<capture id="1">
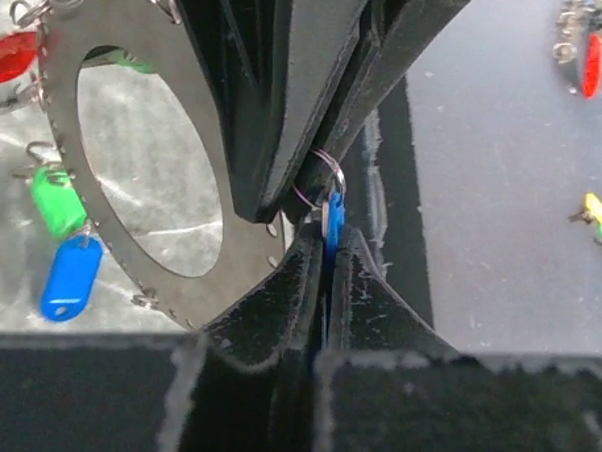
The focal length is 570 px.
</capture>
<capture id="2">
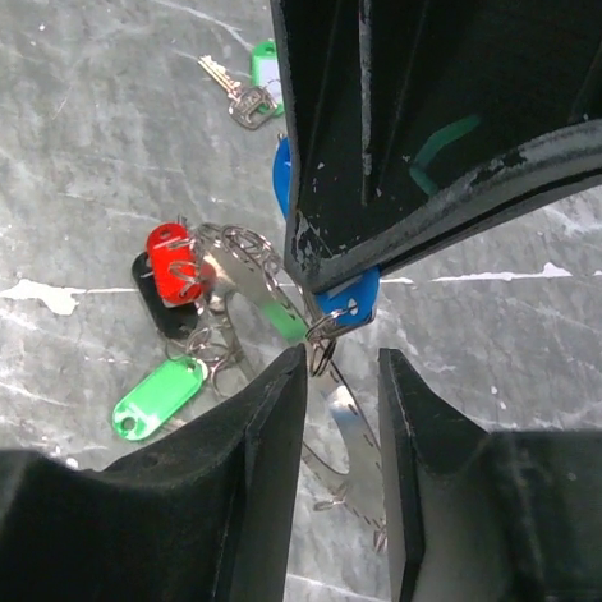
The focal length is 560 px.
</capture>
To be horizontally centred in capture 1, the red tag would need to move left.
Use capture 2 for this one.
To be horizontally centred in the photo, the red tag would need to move right.
